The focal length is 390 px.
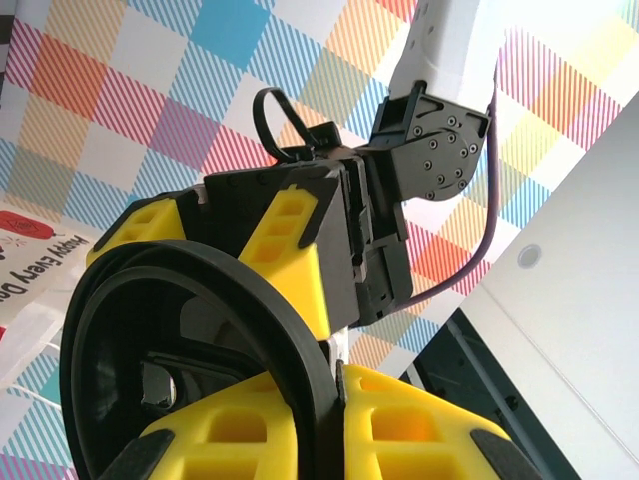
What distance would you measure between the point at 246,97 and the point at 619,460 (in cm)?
180.9

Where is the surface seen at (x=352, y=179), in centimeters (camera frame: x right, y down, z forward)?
(1.7, -2.8, 17.7)

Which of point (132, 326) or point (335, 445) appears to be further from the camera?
point (132, 326)

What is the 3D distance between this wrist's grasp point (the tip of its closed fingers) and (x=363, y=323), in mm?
185

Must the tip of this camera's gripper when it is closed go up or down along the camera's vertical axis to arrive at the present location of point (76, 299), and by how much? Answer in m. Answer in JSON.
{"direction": "up", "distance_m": 0.020}

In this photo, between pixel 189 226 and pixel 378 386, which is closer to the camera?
pixel 378 386

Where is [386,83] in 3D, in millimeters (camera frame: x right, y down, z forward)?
(112, -245, 607)

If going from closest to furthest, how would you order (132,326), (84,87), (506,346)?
(132,326), (84,87), (506,346)

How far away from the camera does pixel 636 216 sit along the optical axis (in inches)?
63.25

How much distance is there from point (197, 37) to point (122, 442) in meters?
0.58

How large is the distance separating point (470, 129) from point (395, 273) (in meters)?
0.11

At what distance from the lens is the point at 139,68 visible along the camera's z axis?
0.57m

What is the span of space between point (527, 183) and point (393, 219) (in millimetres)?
570

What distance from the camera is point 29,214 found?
0.65m

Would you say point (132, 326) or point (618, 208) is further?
point (618, 208)

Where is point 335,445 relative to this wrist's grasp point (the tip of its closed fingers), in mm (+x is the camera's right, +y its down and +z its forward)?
(2, 2, -21)

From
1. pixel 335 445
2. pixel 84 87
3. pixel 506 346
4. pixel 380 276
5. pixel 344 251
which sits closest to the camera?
pixel 335 445

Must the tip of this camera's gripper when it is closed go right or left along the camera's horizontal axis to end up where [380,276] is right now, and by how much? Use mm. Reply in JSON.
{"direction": "right", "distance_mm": 45}

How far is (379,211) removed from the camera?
0.27m

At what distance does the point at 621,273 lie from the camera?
1.60 meters

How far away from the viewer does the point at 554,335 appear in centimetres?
177.0

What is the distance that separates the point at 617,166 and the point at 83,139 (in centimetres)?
204.7

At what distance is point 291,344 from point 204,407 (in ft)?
0.06

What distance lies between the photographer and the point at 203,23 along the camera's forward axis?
549 mm

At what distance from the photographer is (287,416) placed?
6.8 centimetres

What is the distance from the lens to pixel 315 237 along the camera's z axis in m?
0.12

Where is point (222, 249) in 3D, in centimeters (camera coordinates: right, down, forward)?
(-4.7, 0.4, 20.1)
